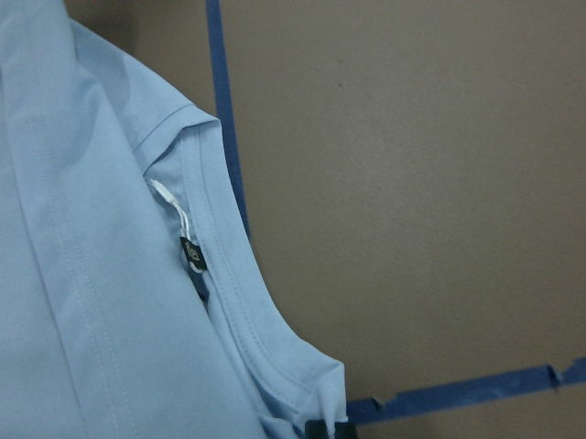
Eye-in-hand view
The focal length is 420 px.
Prompt: What's the distance to the spot at (172, 75) from the camera position?
Response: 27.8 cm

Prompt: the spot at (549, 381) vs the spot at (268, 150), which is further away
Response: the spot at (268, 150)

Prompt: Give me the range from the camera to the spot at (402, 23).
Response: 29.1 cm

Prompt: How far is the spot at (547, 120) from me, looking through this camera?
Response: 24.8 cm

